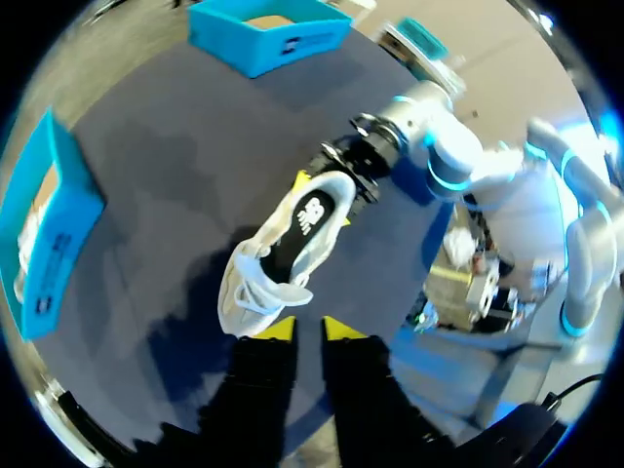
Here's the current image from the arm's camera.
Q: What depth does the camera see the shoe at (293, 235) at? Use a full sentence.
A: The camera is separated from the shoe at (293, 235) by 32.2cm.
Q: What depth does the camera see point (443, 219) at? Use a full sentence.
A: The camera is separated from point (443, 219) by 50.8cm.
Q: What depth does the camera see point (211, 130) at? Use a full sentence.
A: The camera is separated from point (211, 130) by 32.0cm.
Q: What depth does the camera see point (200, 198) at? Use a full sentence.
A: The camera is separated from point (200, 198) by 30.8cm.
